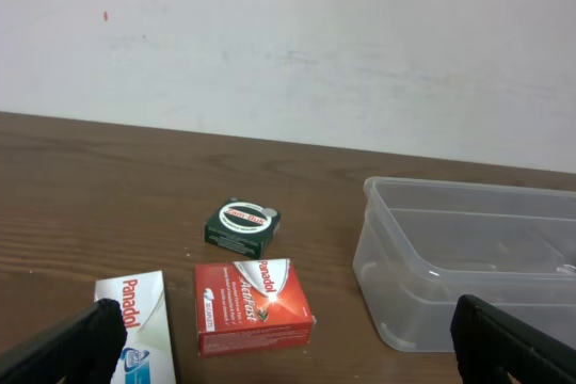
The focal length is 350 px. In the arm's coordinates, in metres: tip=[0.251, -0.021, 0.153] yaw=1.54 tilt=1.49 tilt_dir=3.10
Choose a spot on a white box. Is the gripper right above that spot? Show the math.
White box: pixel (145, 362)
Where the gripper would land: below the picture
Error right in the picture ≈ -0.063 m
Error up in the picture ≈ 0.068 m
Picture right, in the arm's axes = (cos(yaw), sin(yaw)) = (cos(1.54), sin(1.54)) = (0.031, 1.000)
Picture up, in the arm's axes = (-sin(yaw), cos(yaw)) = (-1.000, 0.031)
Move = error right × picture right + error up × picture up = -0.063 × (0.031, 1.000) + 0.068 × (-1.000, 0.031) = (-0.070, -0.061) m
Goal = tip + move = (0.251, -0.021) + (-0.070, -0.061) = (0.181, -0.082) m
Length of the move = √((-0.070)² + (-0.061)²) = 0.093 m
Lined up (within 0.02 m)? 0.093 ≥ 0.02, so no
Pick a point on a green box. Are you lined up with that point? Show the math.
Green box: pixel (242, 225)
Where the gripper would land: below the picture
Error right in the picture ≈ -0.016 m
Error up in the picture ≈ 0.227 m
Picture right, in the arm's axes = (cos(yaw), sin(yaw)) = (cos(1.54), sin(1.54)) = (0.031, 1.000)
Picture up, in the arm's axes = (-sin(yaw), cos(yaw)) = (-1.000, 0.031)
Move = error right × picture right + error up × picture up = -0.016 × (0.031, 1.000) + 0.227 × (-1.000, 0.031) = (-0.227, -0.009) m
Goal = tip + move = (0.251, -0.021) + (-0.227, -0.009) = (0.024, -0.030) m
Length of the move = √((-0.227)² + (-0.009)²) = 0.227 m
Lined up (within 0.02 m)? 0.227 ≥ 0.02, so no
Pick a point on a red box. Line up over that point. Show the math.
Red box: pixel (254, 316)
Where the gripper would land: below the picture
Error right in the picture ≈ 0.004 m
Error up in the picture ≈ 0.111 m
Picture right, in the arm's axes = (cos(yaw), sin(yaw)) = (cos(1.54), sin(1.54)) = (0.031, 1.000)
Picture up, in the arm's axes = (-sin(yaw), cos(yaw)) = (-1.000, 0.031)
Move = error right × picture right + error up × picture up = 0.004 × (0.031, 1.000) + 0.111 × (-1.000, 0.031) = (-0.111, 0.007) m
Goal = tip + move = (0.251, -0.021) + (-0.111, 0.007) = (0.140, -0.014) m
Length of the move = √((-0.111)² + 0.007²) = 0.111 m
Already lined up (within 0.02 m)? 0.111 ≥ 0.02, so no
